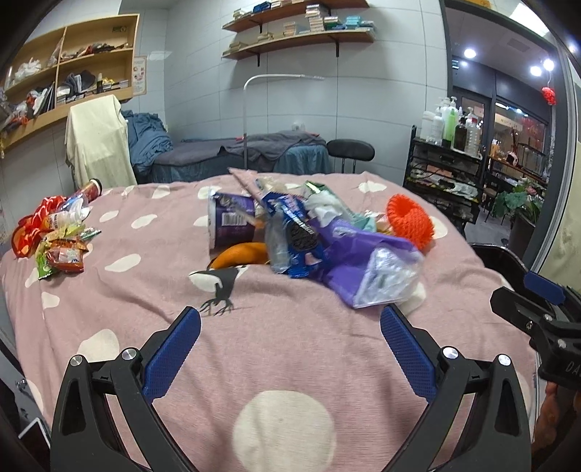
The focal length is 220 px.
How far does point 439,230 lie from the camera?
315 millimetres

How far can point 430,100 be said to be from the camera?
0.95 m

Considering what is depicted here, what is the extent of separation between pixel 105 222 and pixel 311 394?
25.19 inches

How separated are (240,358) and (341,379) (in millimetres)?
77

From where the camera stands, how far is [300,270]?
230 millimetres

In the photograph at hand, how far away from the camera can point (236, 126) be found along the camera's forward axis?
1.80m

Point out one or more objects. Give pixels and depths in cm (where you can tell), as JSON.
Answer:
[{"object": "purple-and-clear bag", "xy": [370, 268]}, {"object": "pink spotted blanket", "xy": [275, 348], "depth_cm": 16.0}, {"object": "orange foam net", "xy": [410, 219]}, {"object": "red can", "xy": [90, 189]}, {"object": "orange peel", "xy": [241, 254], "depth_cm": 25.5}, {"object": "purple tub", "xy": [230, 221], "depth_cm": 26.8}]

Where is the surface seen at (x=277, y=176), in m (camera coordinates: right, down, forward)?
(-0.037, -0.182, 0.581)

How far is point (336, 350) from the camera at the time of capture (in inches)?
6.04

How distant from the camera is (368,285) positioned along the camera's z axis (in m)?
0.18

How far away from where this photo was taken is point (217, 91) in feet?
5.62

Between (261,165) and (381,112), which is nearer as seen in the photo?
(261,165)

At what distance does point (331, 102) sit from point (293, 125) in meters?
0.35

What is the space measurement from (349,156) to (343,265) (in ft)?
4.13

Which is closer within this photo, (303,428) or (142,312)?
(303,428)

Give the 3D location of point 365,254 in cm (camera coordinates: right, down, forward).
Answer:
(7.3, 1.1, 21.2)

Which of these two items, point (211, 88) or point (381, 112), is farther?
point (211, 88)

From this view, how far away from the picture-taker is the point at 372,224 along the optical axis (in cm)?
26.4
